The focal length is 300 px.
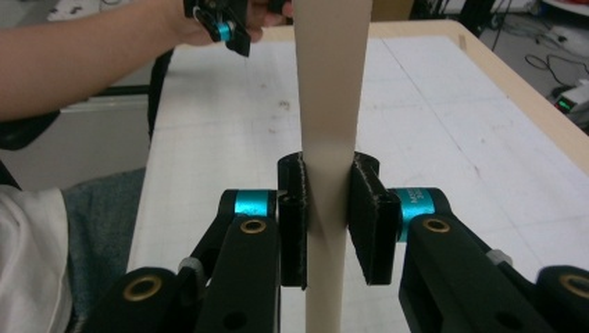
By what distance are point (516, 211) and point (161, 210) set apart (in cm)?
36.7

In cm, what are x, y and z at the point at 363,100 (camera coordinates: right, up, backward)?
(10.0, 9.5, -43.6)

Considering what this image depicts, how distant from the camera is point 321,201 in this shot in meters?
0.093

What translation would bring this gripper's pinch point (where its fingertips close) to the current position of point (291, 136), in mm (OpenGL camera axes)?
(-13, 43, -266)

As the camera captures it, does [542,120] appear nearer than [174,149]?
No

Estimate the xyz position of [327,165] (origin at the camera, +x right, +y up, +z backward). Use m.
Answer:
(0.009, 0.000, -0.087)

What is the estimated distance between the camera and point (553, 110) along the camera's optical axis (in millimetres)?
459

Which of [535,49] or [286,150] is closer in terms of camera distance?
[286,150]

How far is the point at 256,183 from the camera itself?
328mm

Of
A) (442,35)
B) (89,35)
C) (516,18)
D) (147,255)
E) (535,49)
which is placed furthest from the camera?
(516,18)

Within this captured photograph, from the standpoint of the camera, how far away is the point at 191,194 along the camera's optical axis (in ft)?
1.032

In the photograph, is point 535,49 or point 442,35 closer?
point 442,35

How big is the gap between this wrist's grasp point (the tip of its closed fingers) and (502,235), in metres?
0.277

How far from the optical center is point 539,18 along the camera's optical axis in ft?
8.122

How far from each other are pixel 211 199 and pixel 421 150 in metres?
0.255

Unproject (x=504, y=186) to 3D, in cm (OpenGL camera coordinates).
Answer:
(23.8, -2.3, -33.9)

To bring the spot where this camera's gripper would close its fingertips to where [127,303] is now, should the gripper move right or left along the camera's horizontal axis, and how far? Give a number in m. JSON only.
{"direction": "left", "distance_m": 0.037}

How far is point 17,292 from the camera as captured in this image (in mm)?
278

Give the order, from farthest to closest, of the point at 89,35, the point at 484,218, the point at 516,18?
the point at 516,18
the point at 89,35
the point at 484,218

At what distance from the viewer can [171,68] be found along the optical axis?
1.547 ft

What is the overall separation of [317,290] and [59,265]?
1.079 feet

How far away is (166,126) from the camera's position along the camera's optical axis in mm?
382

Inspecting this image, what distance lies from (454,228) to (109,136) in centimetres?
142.4

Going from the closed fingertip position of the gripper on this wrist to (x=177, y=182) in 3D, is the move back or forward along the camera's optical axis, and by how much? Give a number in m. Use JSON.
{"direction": "forward", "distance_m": 0.212}

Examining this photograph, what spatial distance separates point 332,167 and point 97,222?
0.380 metres

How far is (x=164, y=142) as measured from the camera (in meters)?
0.364

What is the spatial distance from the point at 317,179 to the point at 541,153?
0.420 m
